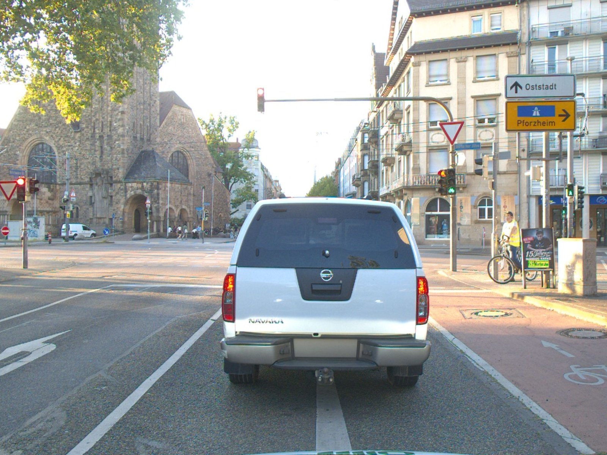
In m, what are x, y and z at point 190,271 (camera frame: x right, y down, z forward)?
(-3.54, 1.31, 19.43)

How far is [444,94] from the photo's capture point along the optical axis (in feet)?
164

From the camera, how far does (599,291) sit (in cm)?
1128

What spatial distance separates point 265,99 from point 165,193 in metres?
56.3

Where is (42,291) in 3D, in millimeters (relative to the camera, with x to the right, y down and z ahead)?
(-6252, 1455, 15024)

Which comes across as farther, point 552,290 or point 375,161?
point 375,161

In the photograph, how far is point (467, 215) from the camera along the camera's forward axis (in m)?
49.2

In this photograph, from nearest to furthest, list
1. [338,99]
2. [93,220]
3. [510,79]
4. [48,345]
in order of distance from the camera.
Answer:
1. [48,345]
2. [510,79]
3. [338,99]
4. [93,220]

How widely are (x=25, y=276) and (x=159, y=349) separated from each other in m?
14.1

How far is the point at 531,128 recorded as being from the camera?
42.5ft

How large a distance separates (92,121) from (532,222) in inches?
2233

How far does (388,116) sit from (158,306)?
5199 cm

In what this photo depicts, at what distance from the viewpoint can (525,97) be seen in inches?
512

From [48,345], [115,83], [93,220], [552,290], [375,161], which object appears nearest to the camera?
[48,345]

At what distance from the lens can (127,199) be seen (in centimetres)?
7736

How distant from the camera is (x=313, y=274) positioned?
16.4 feet

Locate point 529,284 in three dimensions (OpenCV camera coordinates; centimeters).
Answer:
(513, 124, 1368)

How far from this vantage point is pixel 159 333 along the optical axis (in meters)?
8.61

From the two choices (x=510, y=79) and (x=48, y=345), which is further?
(x=510, y=79)

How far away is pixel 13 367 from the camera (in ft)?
21.8

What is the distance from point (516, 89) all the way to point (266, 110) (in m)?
10.7

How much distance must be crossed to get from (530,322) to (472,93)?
42840 mm

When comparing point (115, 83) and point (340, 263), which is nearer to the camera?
point (340, 263)
